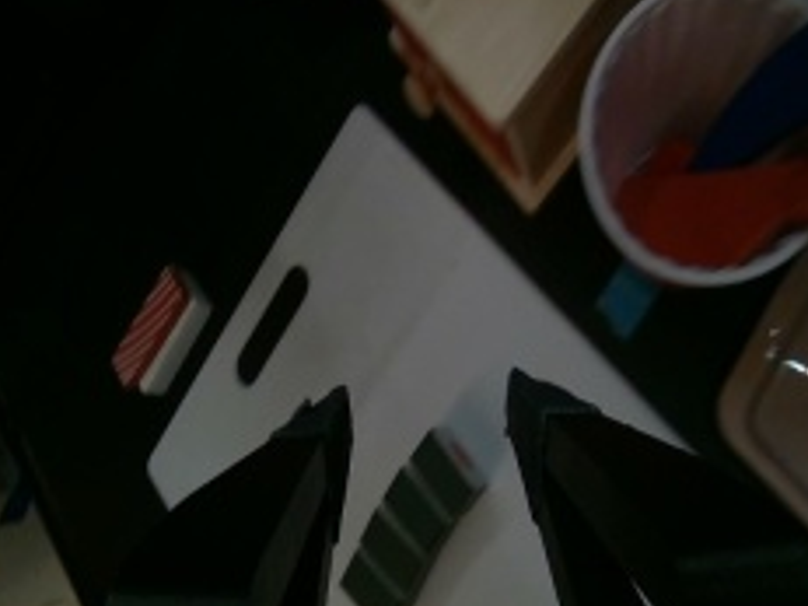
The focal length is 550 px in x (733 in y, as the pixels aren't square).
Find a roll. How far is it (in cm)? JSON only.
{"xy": [417, 534], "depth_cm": 30.6}
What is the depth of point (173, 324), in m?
0.392
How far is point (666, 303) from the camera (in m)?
0.311
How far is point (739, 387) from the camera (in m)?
0.293
